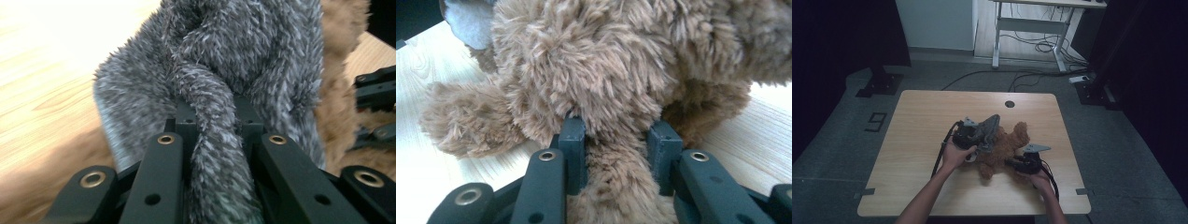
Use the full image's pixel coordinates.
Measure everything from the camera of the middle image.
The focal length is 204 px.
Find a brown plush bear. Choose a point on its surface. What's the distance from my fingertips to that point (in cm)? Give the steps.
Where the fingertips would meet: at (609, 123), depth ≈ 11.2 cm
Brown plush bear: at (592, 61), depth ≈ 7.7 cm
Forward = object depth − fingertip depth = 7.7 − 11.2 = -3.5 cm
Right of the fingertips ≈ -0.9 cm
Down from the fingertips ≈ -2.6 cm
Straight-line distance = √(forward² + right² + down²) = √((-3.5)² + (-0.9)² + (-2.6)²) = 4.5 cm
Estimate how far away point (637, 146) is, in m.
0.085
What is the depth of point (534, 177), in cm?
6.0
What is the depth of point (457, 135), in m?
0.120
